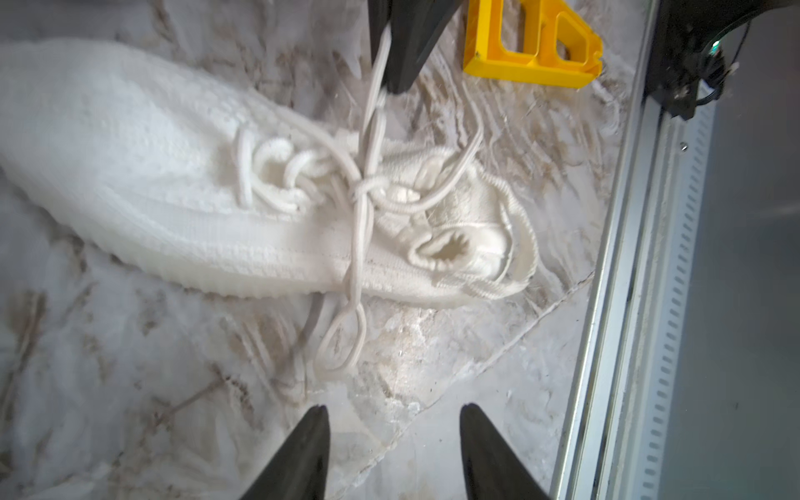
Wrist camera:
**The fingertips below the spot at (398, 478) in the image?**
no

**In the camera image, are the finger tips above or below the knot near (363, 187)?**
below

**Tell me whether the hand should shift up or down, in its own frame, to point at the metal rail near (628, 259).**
down

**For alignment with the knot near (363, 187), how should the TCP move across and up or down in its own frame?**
left: 1.2 cm and up: 6.2 cm

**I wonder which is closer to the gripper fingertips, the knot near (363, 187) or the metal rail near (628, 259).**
the knot

